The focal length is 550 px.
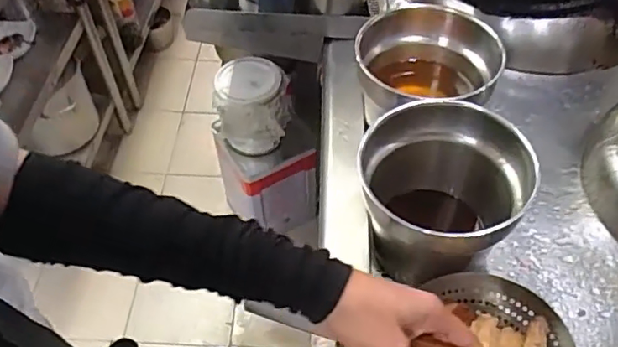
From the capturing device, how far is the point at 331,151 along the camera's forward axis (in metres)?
1.016

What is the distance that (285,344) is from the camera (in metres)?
1.559

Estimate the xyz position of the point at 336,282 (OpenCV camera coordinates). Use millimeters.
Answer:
(21, 86, 432)

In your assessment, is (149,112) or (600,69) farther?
(149,112)

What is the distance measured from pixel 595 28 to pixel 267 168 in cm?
86.7

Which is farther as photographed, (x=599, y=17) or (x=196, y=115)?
(x=196, y=115)

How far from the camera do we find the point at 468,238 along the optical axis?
669 mm

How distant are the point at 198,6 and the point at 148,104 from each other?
0.991 meters

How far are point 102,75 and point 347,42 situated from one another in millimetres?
1064

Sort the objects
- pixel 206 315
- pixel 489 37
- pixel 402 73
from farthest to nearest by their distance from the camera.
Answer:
pixel 206 315 → pixel 402 73 → pixel 489 37

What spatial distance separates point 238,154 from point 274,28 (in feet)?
1.619

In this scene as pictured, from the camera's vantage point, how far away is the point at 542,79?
3.758 ft

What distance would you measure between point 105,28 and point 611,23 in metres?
1.488

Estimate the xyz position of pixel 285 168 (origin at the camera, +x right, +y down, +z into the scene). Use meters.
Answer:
(-0.067, -0.013, 1.551)

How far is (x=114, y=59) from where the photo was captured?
189.0 cm

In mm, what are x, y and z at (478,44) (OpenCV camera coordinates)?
(291, -221, 945)

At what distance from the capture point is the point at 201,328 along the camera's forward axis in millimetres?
1586

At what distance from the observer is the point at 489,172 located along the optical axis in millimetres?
838

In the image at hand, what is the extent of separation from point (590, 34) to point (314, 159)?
77.1cm

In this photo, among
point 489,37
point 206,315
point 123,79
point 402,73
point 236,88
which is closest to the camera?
point 489,37

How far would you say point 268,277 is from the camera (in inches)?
17.00

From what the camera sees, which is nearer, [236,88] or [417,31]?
[417,31]

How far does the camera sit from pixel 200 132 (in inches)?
79.65
